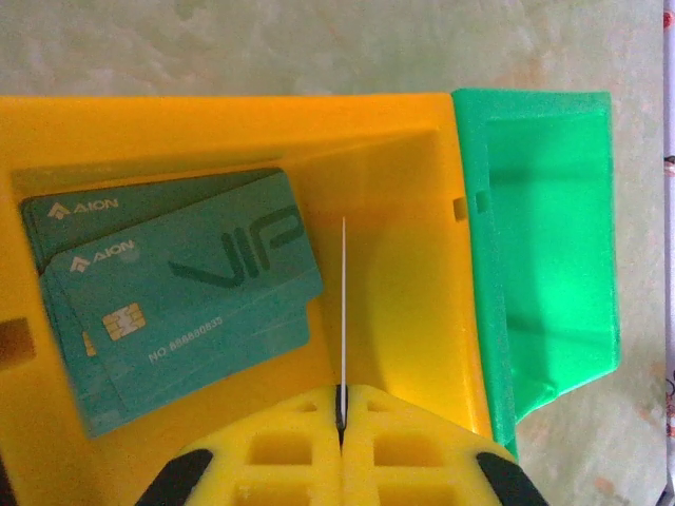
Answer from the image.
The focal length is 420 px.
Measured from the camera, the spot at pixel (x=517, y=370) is 9.7 in away.
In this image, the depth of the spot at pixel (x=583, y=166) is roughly 7.6 in.
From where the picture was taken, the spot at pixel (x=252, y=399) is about 6.5 in away.
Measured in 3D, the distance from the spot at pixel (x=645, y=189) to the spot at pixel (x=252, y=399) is 20.1 in.
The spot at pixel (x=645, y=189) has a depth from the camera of 18.6 in.
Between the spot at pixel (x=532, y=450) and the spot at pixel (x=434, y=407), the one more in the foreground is the spot at pixel (x=434, y=407).
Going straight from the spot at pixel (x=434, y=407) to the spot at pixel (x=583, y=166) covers 5.2 in.
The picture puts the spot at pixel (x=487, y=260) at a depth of 5.2 in.
